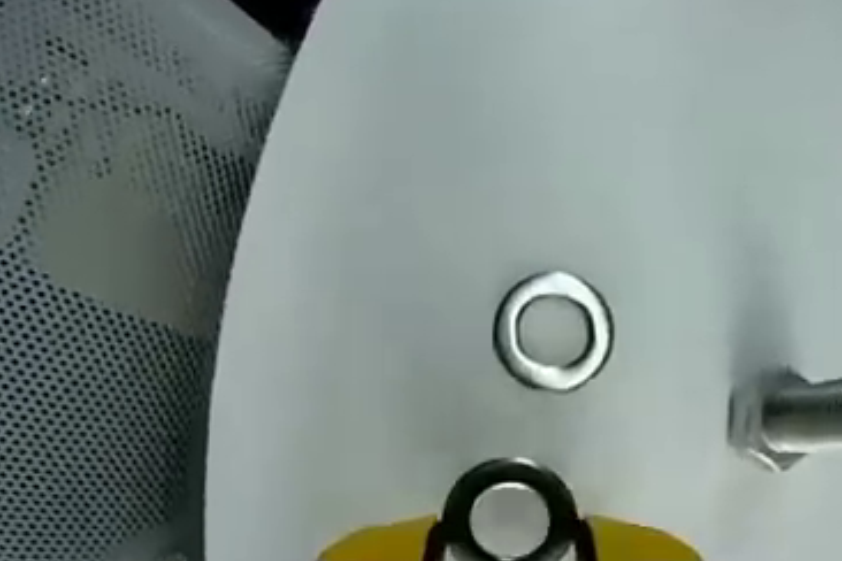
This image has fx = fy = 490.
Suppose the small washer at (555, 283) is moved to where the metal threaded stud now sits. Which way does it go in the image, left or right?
right
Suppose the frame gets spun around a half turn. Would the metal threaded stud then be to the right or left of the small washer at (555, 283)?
left
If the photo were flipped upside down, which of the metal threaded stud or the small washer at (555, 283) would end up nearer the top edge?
the metal threaded stud
